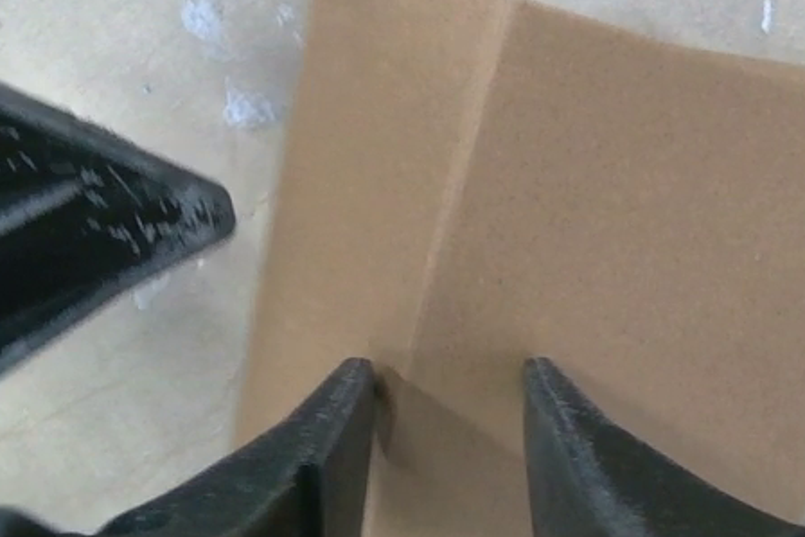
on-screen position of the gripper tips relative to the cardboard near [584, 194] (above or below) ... Below.
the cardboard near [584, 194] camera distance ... 0.143 m.
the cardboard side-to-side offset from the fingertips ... Right 0.025 m.
